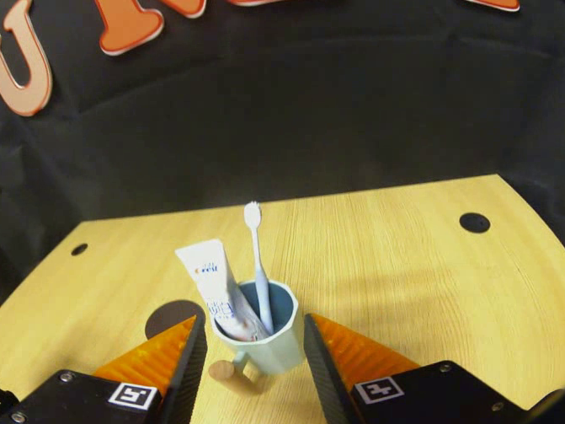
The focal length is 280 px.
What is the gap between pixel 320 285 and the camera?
0.309 metres

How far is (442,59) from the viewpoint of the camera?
279 millimetres

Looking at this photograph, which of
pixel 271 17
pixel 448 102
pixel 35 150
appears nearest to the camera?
pixel 271 17

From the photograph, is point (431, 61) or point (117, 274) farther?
point (117, 274)

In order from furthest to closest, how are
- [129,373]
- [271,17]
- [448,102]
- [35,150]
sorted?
[35,150] > [448,102] > [271,17] > [129,373]

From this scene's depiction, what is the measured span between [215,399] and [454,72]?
21.86 inches

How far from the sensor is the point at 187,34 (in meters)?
0.281

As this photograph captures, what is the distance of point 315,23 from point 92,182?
56.3cm

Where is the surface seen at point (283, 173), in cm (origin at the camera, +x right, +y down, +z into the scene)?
(0.2, -7.7, 47.0)

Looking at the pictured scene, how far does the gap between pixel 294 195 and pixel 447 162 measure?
30.3cm

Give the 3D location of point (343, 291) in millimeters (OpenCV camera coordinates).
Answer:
(71, 102, 292)

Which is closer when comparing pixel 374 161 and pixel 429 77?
pixel 429 77

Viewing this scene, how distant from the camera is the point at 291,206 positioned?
0.475 metres

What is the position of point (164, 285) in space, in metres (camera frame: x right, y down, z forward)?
(-0.167, 0.123, 0.351)

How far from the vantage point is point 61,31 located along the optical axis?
0.235 meters

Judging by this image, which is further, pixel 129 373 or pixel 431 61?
pixel 431 61

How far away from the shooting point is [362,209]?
41.6 centimetres

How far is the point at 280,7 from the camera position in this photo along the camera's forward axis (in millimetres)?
251

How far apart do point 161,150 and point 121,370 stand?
447 mm

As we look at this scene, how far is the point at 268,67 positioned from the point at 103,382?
40.0 cm

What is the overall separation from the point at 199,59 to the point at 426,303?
453 millimetres

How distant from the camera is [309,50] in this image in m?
0.302

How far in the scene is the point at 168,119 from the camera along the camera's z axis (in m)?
0.393
